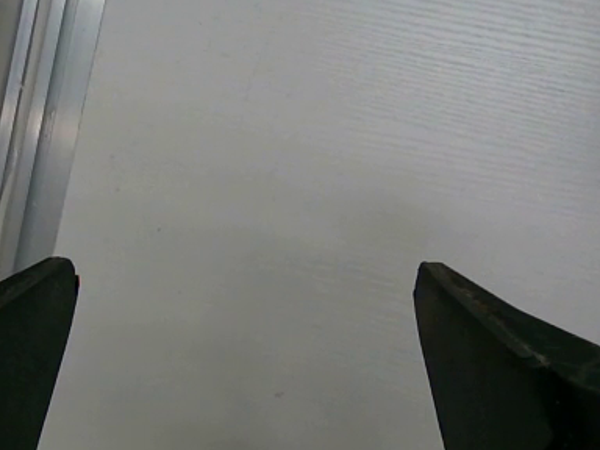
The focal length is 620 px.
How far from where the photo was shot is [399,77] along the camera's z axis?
0.34m

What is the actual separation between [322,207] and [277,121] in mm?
55

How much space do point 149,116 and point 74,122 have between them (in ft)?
0.18

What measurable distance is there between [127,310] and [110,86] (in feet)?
0.44

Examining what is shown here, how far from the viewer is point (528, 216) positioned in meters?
0.33

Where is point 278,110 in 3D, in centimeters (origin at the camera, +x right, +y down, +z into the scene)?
(-1.2, -6.5, 34.6)

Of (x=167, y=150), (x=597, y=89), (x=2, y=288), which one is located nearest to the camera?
(x=2, y=288)

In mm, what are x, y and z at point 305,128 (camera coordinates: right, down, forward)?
(3, -54, 344)

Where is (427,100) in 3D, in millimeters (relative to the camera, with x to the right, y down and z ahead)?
(69, -67, 335)

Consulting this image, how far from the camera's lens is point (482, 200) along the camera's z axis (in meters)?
0.33

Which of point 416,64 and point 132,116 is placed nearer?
point 416,64

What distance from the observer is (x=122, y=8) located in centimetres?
35.6

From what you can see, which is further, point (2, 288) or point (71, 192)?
point (71, 192)

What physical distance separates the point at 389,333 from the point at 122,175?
17.9 centimetres

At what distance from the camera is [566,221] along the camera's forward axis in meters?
0.33

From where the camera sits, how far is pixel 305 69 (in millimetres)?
343

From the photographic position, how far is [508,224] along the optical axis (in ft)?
1.09

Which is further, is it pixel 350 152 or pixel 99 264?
pixel 99 264

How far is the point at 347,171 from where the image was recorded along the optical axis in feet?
1.12

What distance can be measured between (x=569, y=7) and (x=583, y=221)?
112 millimetres

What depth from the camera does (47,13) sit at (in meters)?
0.39

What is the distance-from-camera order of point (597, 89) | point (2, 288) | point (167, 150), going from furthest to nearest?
point (167, 150)
point (597, 89)
point (2, 288)

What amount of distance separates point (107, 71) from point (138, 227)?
96mm
